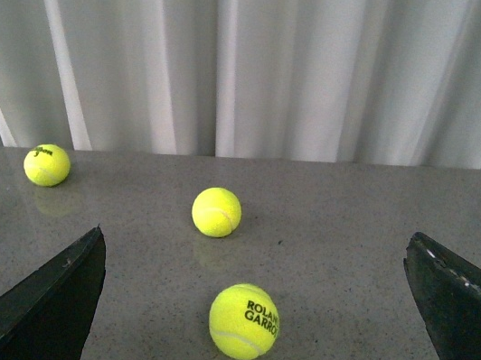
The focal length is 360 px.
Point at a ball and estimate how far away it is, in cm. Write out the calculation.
Location: (244, 319)
Opposite edges: (227, 289), (260, 354)
Apparent size = √((260 − 227)² + (354 − 289)²) = 73 px
Actual size ≈ 6.4 cm
Distance = focal length × actual size ÷ apparent size = 360 × 6.4 ÷ 73 = 31.6 cm
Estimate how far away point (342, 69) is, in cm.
59.3
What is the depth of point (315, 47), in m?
0.592
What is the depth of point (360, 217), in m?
0.545
